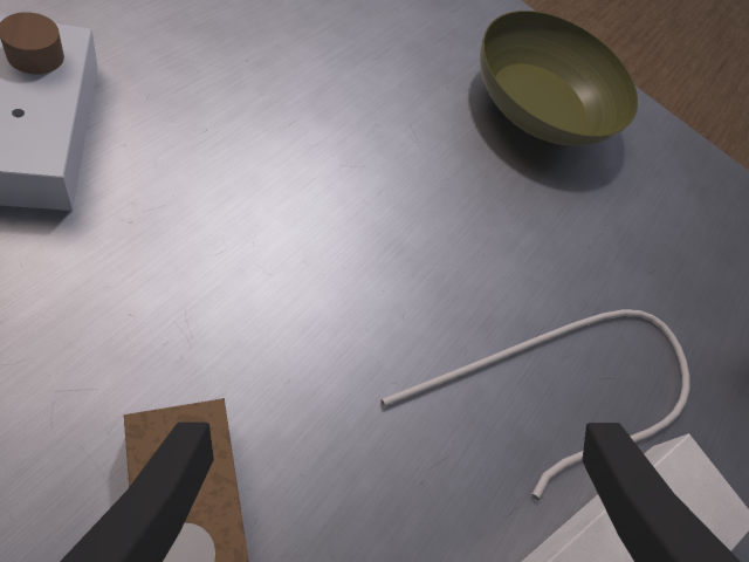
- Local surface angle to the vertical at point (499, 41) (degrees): 39
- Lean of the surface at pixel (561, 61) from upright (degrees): 49
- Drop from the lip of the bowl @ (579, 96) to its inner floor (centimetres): 3
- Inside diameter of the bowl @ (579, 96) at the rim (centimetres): 12
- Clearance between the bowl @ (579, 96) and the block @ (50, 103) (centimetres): 24
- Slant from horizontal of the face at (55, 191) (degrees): 90
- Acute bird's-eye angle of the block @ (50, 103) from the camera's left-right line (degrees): 84
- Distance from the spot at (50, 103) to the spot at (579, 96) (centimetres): 36
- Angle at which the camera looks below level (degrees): 57
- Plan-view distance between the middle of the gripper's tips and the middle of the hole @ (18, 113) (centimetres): 23
